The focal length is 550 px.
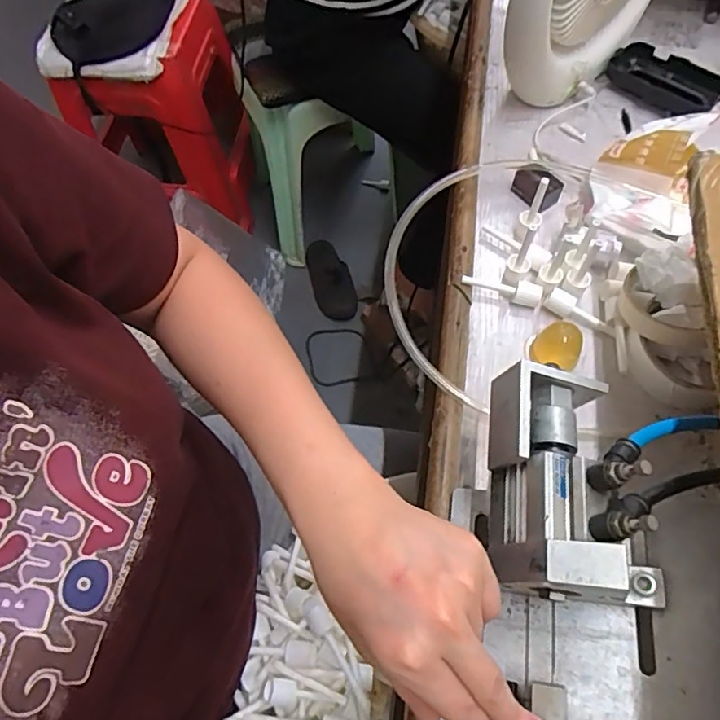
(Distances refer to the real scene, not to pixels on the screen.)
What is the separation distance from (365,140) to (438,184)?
1.173 meters

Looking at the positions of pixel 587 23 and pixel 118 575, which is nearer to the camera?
pixel 118 575

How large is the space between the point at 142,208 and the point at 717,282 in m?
0.328

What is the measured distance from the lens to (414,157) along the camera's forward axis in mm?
974

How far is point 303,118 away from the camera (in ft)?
3.406

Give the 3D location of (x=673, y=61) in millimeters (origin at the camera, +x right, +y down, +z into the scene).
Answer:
(314, -300, 550)

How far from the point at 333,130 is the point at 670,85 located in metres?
1.144

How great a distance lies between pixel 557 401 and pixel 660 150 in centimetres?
27.1

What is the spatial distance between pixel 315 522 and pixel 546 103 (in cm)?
49.6

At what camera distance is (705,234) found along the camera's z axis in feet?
1.045

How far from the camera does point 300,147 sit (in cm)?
108.6

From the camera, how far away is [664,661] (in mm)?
289

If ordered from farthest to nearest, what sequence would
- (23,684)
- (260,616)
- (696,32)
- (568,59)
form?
(696,32) → (568,59) → (260,616) → (23,684)

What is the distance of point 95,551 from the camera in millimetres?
239

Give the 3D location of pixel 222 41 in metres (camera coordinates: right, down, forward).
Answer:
(-0.303, -0.705, 1.210)

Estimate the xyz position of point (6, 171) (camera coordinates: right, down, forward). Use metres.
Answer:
(-0.145, -0.077, 0.225)

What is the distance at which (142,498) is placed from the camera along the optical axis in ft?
0.849

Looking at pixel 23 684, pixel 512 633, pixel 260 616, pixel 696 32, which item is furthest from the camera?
pixel 696 32

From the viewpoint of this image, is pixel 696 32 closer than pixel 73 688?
No

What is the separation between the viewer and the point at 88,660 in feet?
0.777

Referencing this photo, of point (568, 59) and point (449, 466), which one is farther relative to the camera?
point (568, 59)

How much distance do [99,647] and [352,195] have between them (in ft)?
4.632

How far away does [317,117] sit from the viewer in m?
1.026
